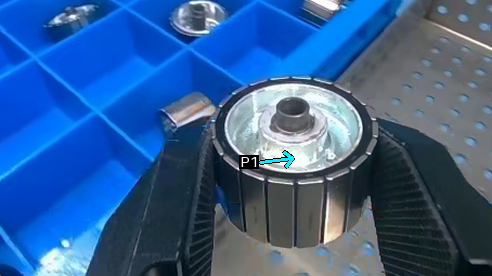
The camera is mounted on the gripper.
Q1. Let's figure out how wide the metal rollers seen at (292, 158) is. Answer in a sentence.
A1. From the image, the width of the metal rollers seen at (292, 158) is estimated at 29 mm.

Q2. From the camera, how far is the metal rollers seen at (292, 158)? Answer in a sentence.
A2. The depth of the metal rollers seen at (292, 158) is 83 mm.

